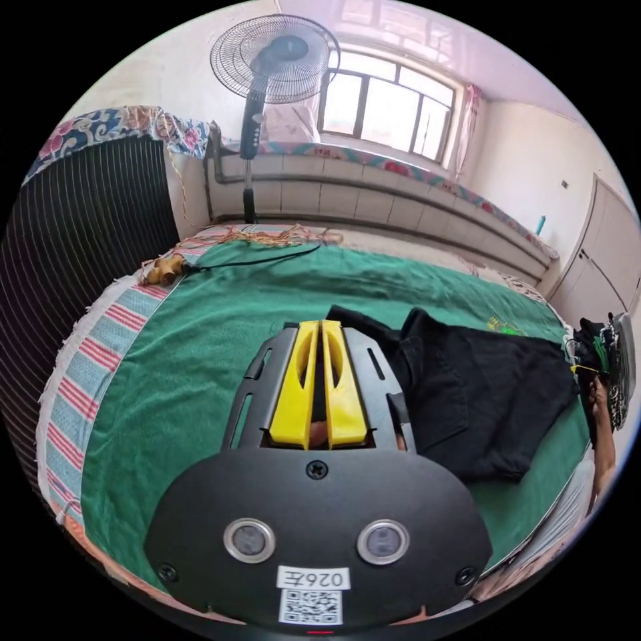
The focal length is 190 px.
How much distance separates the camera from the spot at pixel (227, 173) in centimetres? 98.5 cm
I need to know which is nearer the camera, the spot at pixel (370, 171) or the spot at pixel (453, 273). the spot at pixel (453, 273)
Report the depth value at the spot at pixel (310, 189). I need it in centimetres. 113.7 cm
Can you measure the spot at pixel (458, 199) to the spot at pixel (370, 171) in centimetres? 81.4 cm
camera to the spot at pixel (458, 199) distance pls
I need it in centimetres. 112.0 cm
